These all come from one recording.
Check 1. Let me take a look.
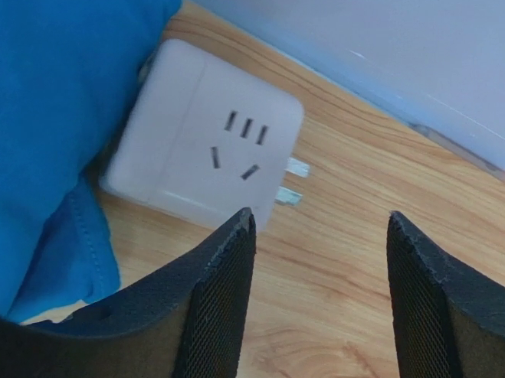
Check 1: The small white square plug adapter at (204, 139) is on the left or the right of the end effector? Left.
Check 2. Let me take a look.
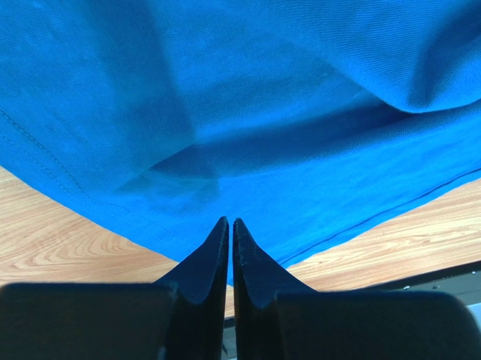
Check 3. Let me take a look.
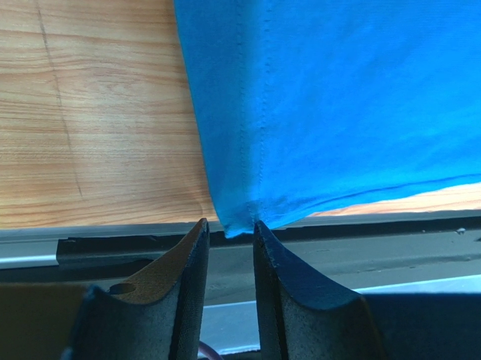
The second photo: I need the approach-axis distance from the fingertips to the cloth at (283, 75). 2.3 cm.
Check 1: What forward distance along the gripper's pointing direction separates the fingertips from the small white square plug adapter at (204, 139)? 5.0 cm.
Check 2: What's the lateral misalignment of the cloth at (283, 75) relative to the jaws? 1.9 cm right.
